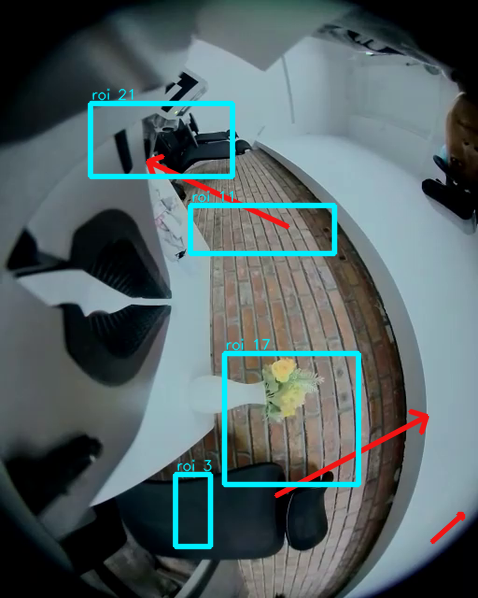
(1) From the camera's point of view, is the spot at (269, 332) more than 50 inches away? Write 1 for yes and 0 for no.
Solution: 0
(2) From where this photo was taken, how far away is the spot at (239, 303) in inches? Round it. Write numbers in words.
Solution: twenty-three inches
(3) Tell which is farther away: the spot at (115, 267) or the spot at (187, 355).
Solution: the spot at (187, 355)
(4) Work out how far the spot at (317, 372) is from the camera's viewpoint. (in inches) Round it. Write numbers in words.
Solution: sixteen inches
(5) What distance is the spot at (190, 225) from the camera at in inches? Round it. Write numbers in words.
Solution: twenty-two inches
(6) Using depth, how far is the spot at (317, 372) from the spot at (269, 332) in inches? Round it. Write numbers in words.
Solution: nine inches
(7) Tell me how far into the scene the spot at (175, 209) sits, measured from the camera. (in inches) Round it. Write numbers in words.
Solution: eight inches
